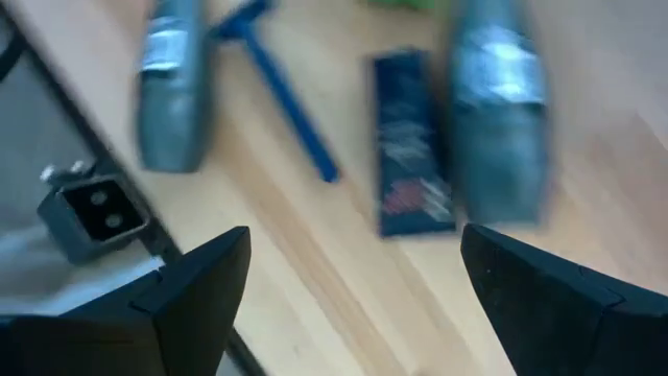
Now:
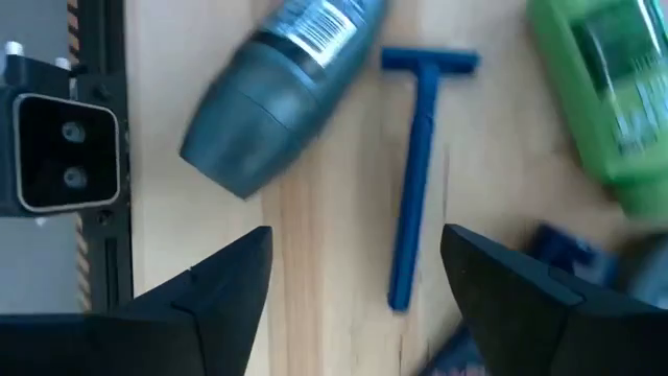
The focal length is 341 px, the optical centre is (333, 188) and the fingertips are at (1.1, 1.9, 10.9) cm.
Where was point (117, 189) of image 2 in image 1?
[143, 218]
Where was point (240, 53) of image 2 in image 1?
[141, 91]
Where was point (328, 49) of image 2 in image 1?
[180, 55]
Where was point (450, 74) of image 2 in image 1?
[254, 18]
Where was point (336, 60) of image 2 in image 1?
[188, 58]
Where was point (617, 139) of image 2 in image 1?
out of view
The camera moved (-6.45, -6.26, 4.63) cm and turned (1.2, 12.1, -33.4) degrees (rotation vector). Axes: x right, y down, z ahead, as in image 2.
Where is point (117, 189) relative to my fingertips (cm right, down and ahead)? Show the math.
Same point in image 1: (143, 218)
Lens distortion: small
Corrected for the turn = (143, 218) rotated by (-1.2, -12.1, 33.4) degrees = (55, 81)
Disparity in y = 81 - 189 = -108 px
Pixels from centre = 81 - 188 = -107 px
Depth = (focal length * move down - pixels from centre * move ahead) / disparity = (341 * (-6.26) - (-107) * 4.63) / (-108) = (-2134.66 - (-495.41)) / (-108) = -1639.25 / (-108) = 15.2 cm
Right of the camera = (x - centre x) * depth / focal length = (117 - 333) * 15.2 / 341 = -9.6 cm
Down from the camera = (y - centre y) * depth / focal length = (189 - 188) * 15.2 / 341 = 0.0 cm
From the fingertips = (right, down, depth) - fingertips = (-9.6, 0.0, 15.2) - (1.1, 1.9, 10.9) = (-10.7, -1.9, 4.3) cm
Between the fingers? no
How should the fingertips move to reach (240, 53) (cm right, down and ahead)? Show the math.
Same point in image 1: (141, 91)
Lens distortion: small
Corrected for the turn = (141, 91) rotated by (-1.2, -12.1, 33.4) degrees = (139, -36)
Disparity in x = 139 - 240 = -101 px
Pixels from centre = 139 - 333 = -194 px
Depth = (focal length * move right - pixels from centre * move ahead) / disparity = (341 * (-6.45) - (-194) * 4.63) / (-101) = (-2199.45 - (-898.22)) / (-101) = -1301.23 / (-101) = 12.9 cm
Right of the camera = (x - centre x) * depth / focal length = (240 - 333) * 12.9 / 341 = -3.5 cm
Down from the camera = (y - centre y) * depth / focal length = (53 - 188) * 12.9 / 341 = -5.1 cm
From the fingertips = (right, down, depth) - fingertips = (-3.5, -5.1, 12.9) - (1.1, 1.9, 10.9) = (-4.6, -7.0, 2.0) cm
Between the fingers? no
